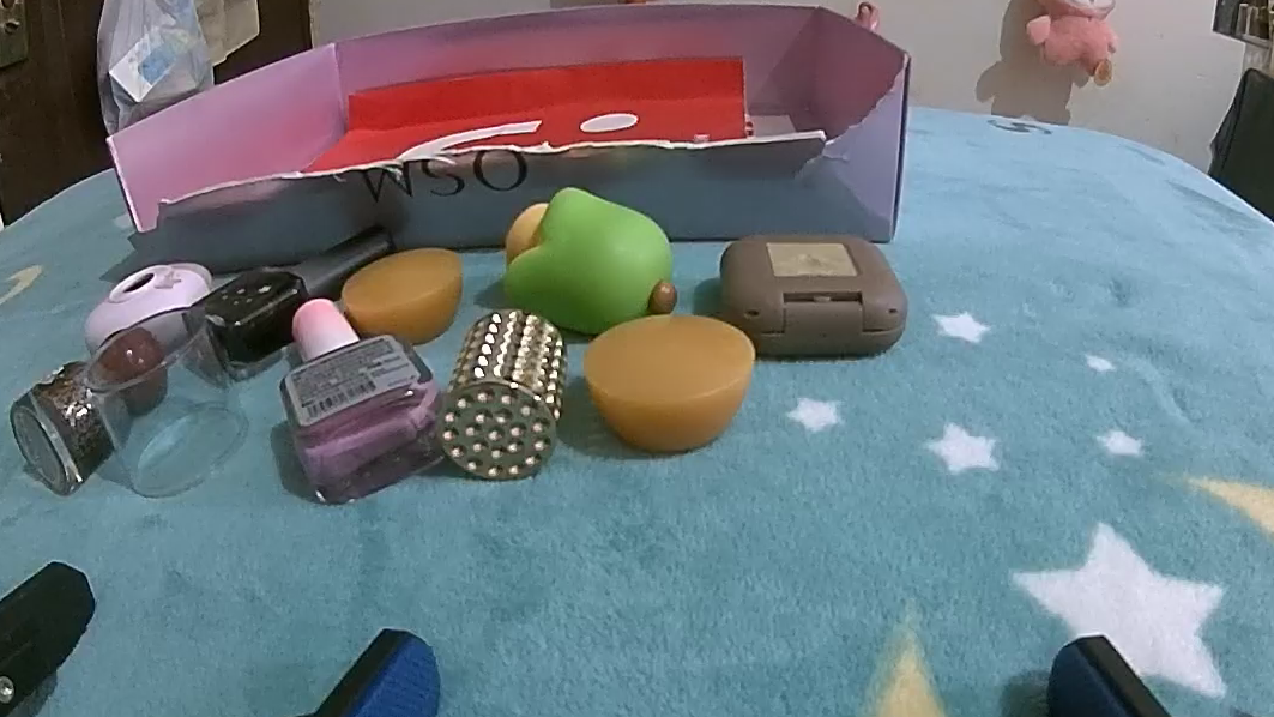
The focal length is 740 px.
Query: Which side of the pink bottle at pixel (358,399), right or left from the camera's view, can a gripper come in from sideways with no risk of bumping the green toy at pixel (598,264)?
[a] left
[b] right
Result: [a]
Query: If paper is unrolled rightward across the image from beyond both, which of the pink bottle at pixel (358,399) or the green toy vanishes under it second?
[a] the pink bottle
[b] the green toy
Result: [b]
Query: Should someone behind the camera, looking the same way, grab the low purple box at pixel (218,188) with their right or left hand to avoid reaching across their body?
[a] left
[b] right
Result: [a]
